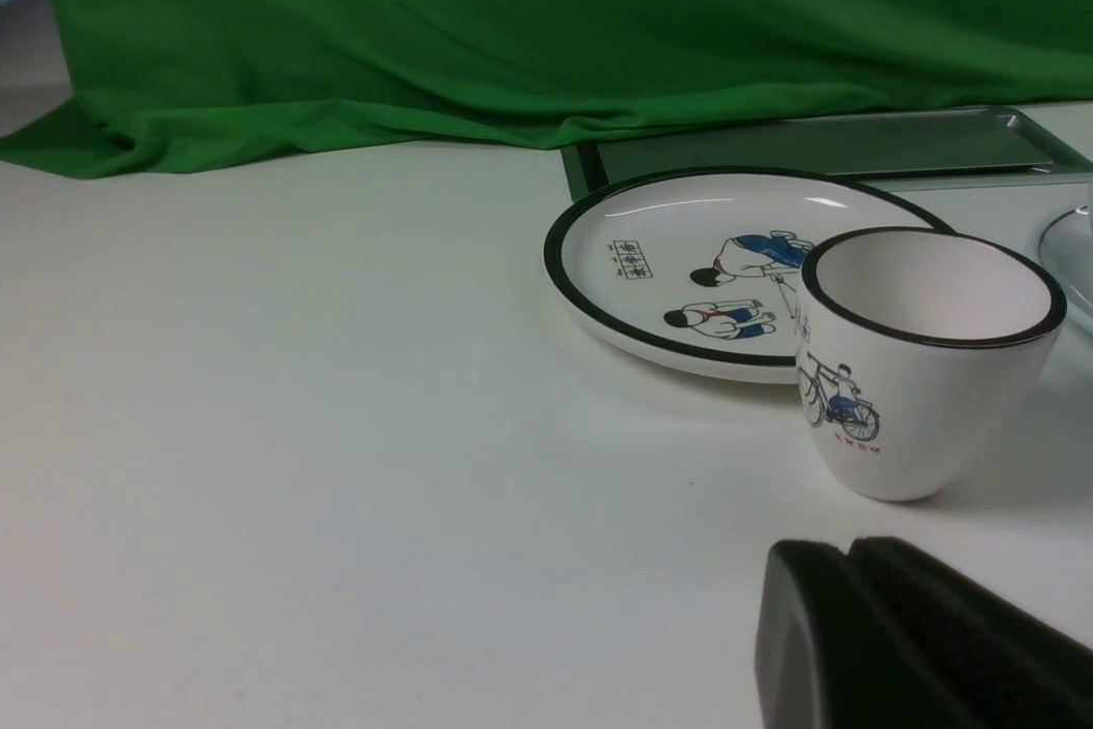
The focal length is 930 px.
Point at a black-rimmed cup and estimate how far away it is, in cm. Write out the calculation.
Location: (929, 308)
Edge pixels: (920, 498), (937, 230)
Size in the image = sqrt((937 - 920)^2 + (498 - 230)^2) = 269 px
True size: about 9.2 cm
Depth = focal length * true size / size in the image = 930 * 9.2 / 269 = 31.8 cm
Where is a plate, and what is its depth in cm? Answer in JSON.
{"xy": [676, 251], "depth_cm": 46.9}
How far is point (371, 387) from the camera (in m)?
0.397
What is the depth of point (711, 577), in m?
0.300
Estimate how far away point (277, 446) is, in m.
0.367
